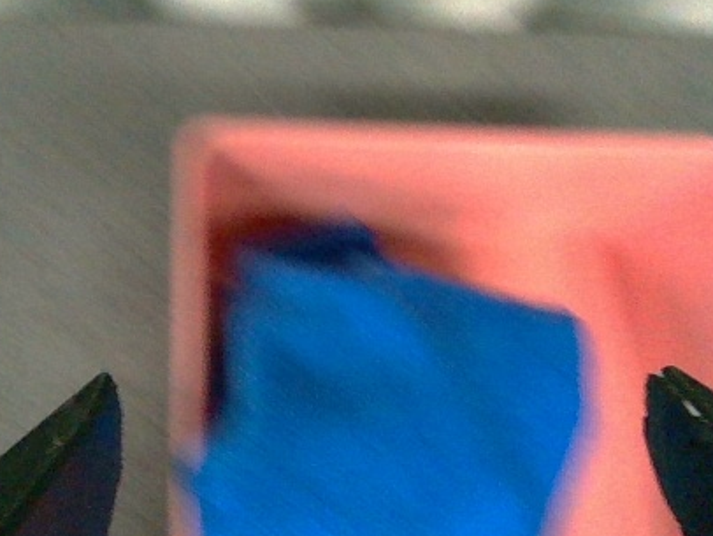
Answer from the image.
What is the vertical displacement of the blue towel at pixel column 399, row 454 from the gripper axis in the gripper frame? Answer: Target offset 12.1cm down.
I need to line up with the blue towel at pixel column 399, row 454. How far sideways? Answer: For the blue towel at pixel column 399, row 454: 2.3cm right.
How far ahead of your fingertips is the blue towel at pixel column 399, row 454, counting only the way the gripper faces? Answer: That'd be 9.8cm.
